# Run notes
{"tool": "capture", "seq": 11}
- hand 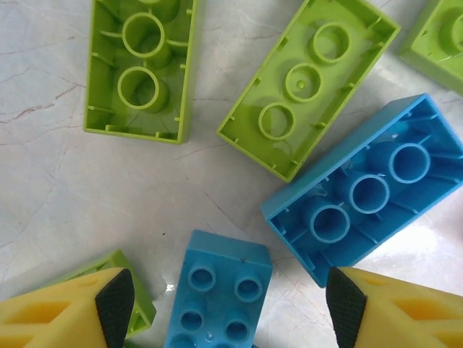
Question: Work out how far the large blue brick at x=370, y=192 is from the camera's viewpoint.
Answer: 0.097 m

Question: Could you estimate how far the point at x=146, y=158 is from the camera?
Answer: 0.113 m

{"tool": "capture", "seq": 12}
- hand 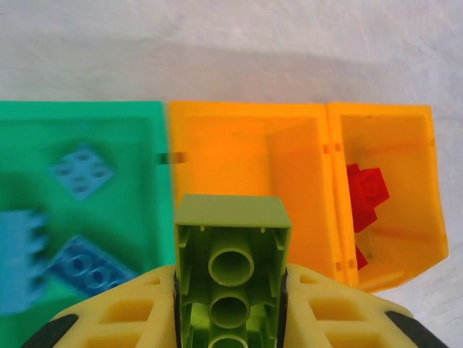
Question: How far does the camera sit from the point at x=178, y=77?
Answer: 0.255 m

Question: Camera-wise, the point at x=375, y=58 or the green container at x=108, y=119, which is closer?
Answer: The green container at x=108, y=119

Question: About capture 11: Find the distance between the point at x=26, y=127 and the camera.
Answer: 0.112 m

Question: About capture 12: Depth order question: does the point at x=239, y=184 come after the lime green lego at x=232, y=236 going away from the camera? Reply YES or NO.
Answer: YES

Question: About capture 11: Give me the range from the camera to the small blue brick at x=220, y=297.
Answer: 0.100 m

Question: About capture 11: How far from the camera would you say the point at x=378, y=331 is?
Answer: 0.064 m

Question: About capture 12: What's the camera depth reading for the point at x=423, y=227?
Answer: 0.263 m

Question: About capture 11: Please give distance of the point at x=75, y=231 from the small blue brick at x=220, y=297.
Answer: 0.066 m

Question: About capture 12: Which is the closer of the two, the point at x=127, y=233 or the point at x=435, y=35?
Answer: The point at x=127, y=233

